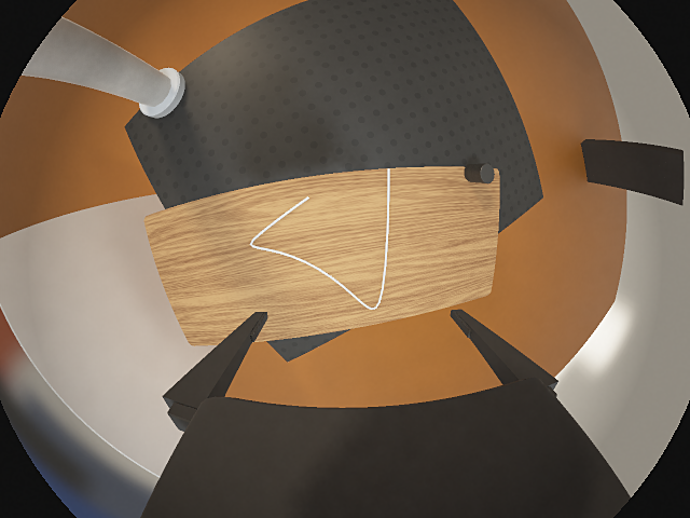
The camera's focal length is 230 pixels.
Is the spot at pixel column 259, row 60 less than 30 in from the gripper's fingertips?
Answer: Yes.
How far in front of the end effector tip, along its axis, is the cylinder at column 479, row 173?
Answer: Around 9.1 in.
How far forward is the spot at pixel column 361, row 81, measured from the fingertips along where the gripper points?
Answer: Around 9.5 in.
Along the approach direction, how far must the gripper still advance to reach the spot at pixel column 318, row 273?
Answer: Around 9.9 in.
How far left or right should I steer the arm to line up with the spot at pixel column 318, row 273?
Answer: 2.0 in left.
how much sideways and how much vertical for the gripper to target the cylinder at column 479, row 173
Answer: 8.3 in right / 4.5 in up.
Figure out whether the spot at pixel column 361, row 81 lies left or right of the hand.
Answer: Right.
